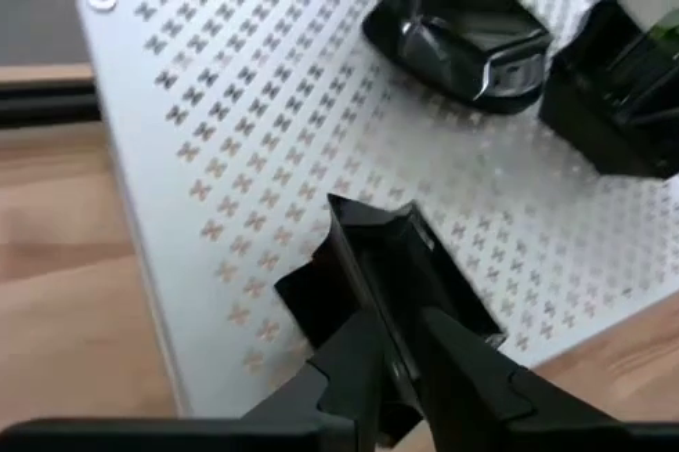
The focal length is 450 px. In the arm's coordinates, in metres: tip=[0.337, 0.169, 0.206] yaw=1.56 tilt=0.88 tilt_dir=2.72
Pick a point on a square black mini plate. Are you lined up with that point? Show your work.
Square black mini plate: at (383, 270)
Going straight down, the gripper lands at: (319, 371)
Gap right in the image ≈ 0.007 m
Gap up in the image ≈ 0.026 m
Image right, in the arm's axes = (cos(yaw), sin(yaw)) = (cos(1.56), sin(1.56)) = (0.011, 1.000)
Image up, in the arm's axes = (-sin(yaw), cos(yaw)) = (-1.000, 0.011)
Move = gap right × image right + gap up × image up = 0.007 × (0.011, 1.000) + 0.026 × (-1.000, 0.011) = (-0.026, 0.007) m
Target = tip + move = (0.337, 0.169) + (-0.026, 0.007) = (0.311, 0.176) m
Length of the move = √((-0.026)² + 0.007²) = 0.027 m
Lined up (within 0.02 m)? 0.027 ≥ 0.02, so no
